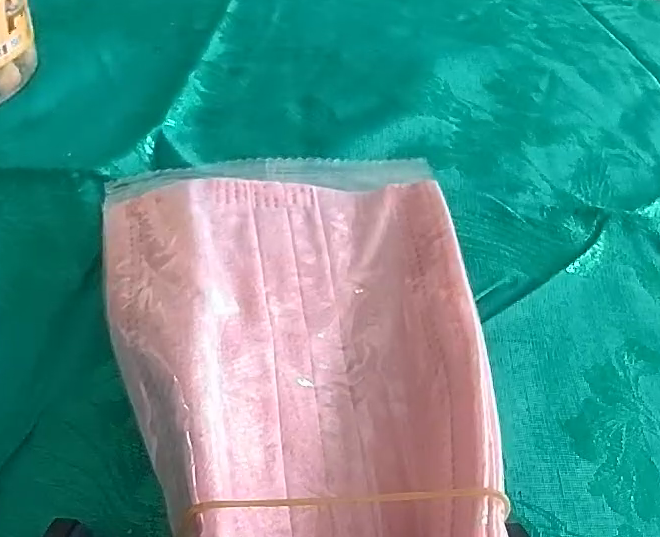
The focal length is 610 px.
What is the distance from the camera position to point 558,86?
280 millimetres

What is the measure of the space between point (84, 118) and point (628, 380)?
21.8 centimetres

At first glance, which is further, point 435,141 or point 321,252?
point 435,141

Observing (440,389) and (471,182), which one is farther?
(471,182)

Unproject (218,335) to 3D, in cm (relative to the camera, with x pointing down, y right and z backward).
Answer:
(1.2, -2.0, -11.1)

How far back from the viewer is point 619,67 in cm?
31.5

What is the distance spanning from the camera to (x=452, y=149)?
0.223m

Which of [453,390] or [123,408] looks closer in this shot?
[453,390]

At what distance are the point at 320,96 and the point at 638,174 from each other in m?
0.133

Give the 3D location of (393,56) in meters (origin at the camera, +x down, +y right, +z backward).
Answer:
(-0.103, 0.032, -0.286)

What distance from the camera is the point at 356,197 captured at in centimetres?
14.3

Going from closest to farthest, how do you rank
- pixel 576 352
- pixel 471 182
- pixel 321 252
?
pixel 321 252, pixel 576 352, pixel 471 182

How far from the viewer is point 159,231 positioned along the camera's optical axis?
0.421ft

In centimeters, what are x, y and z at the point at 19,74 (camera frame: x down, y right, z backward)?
(-9.8, -14.4, -25.6)

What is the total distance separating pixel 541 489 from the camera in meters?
0.124

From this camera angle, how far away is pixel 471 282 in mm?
171

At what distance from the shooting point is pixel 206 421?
3.90 inches

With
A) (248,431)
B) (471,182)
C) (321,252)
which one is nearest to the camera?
(248,431)

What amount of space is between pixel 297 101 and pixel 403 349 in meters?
0.156

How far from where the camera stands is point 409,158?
21.7 centimetres

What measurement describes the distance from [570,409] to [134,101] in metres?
0.203

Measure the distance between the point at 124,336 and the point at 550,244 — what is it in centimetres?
13.4
